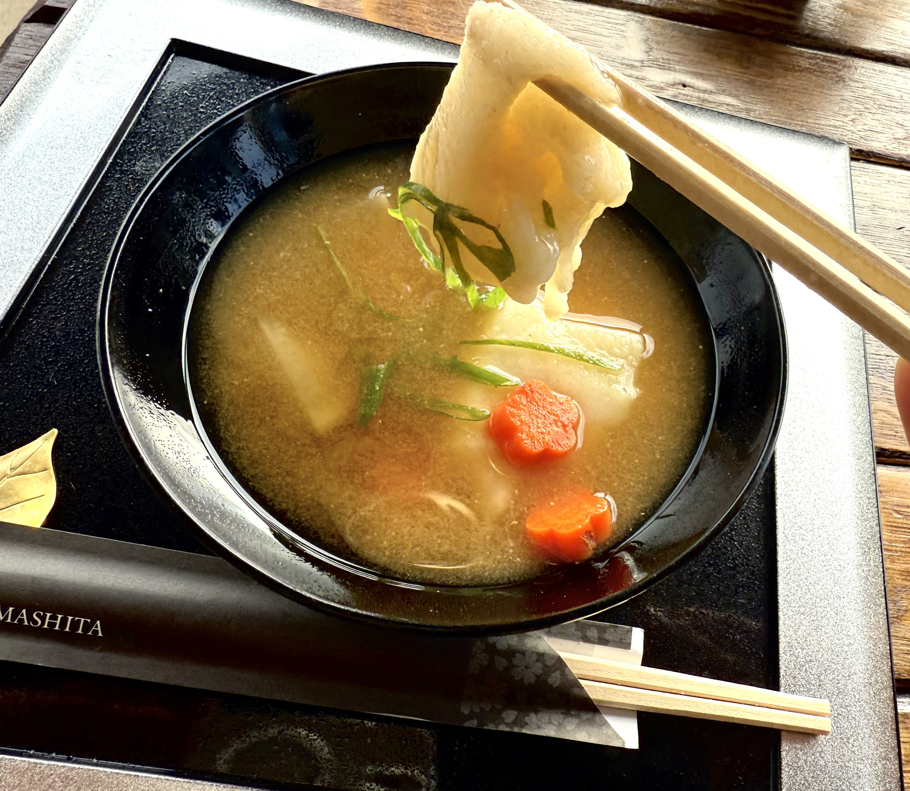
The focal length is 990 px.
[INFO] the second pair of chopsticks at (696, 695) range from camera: 10 inches
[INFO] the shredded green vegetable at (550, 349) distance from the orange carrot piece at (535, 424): 1 inch
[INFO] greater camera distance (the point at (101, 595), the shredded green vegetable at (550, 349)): the shredded green vegetable at (550, 349)
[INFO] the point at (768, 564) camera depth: 11 inches
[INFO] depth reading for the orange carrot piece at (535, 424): 11 inches
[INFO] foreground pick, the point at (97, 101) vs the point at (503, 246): the point at (503, 246)
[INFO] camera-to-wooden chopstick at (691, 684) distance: 10 inches
